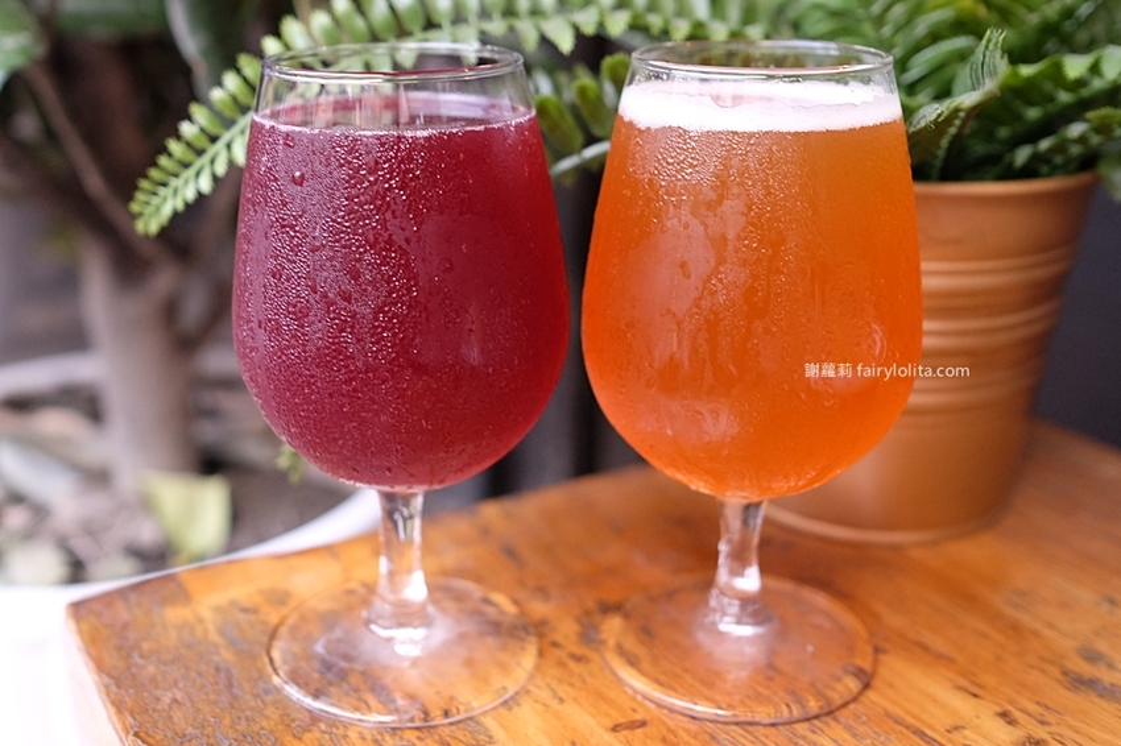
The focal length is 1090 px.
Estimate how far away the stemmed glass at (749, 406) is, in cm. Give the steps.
Opposite edges: (749, 42), (749, 723)
Physical size ≈ 18.4 cm
Size in the image = 723 - 42 = 681 px
Distance = focal length × physical size / size in the image = 1090 × 18.4 / 681 = 29.5 cm
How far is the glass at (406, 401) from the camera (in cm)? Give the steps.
Opposite edges: (398, 41), (398, 727)
Physical size ≈ 18.6 cm
Size in the image = 727 - 41 = 686 px
Distance = focal length × physical size / size in the image = 1090 × 18.6 / 686 = 29.6 cm
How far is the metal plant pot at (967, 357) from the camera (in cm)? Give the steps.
Opposite edges: (1040, 179), (873, 542)
Physical size ≈ 14.8 cm
Size in the image = √((1040 - 873)² + (542 - 179)²) = 400 px
Distance = focal length × physical size / size in the image = 1090 × 14.8 / 400 = 40.3 cm
